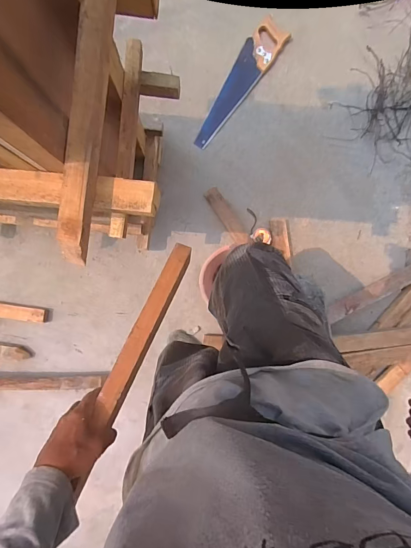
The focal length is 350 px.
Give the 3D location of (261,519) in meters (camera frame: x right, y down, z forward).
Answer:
(0.031, 0.138, 0.196)

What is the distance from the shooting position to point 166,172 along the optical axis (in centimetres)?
133.5

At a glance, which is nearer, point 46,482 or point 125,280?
point 46,482

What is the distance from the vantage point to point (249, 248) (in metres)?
0.69

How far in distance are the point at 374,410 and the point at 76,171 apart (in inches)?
20.07

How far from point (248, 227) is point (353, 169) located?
0.47 m

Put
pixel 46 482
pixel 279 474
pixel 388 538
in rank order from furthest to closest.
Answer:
pixel 46 482 → pixel 279 474 → pixel 388 538

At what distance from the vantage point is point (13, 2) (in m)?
0.40

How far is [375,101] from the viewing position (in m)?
1.35

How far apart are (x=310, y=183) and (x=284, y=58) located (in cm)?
51.4

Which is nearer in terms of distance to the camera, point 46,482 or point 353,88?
point 46,482

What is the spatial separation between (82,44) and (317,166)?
103.0cm

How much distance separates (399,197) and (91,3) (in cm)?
124.2

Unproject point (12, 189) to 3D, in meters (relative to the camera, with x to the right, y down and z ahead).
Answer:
(-0.320, -0.140, 0.576)

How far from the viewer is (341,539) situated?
178 millimetres

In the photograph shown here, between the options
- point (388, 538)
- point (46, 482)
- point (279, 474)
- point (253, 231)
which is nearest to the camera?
point (388, 538)

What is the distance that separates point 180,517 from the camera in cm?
24.5

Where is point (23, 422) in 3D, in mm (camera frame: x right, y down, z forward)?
(-713, 581, 1365)

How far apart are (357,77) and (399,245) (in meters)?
0.68

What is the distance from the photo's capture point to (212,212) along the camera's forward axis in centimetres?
132.0

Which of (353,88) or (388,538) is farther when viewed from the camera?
(353,88)

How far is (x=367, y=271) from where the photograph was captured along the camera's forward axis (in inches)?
52.22

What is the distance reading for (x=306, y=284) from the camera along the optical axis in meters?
1.11
